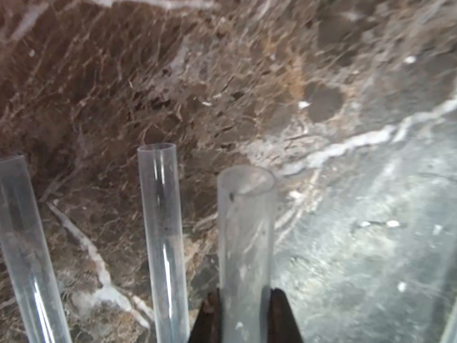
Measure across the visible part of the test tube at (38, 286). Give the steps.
Real span ~ 2.1 cm
Edges: (14, 293), (56, 282)
Span in pixels = sqrt((56 - 14)**2 + (293 - 282)**2) = 43 px
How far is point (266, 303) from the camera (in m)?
0.086
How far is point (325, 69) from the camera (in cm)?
12.5
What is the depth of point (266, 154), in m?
0.130
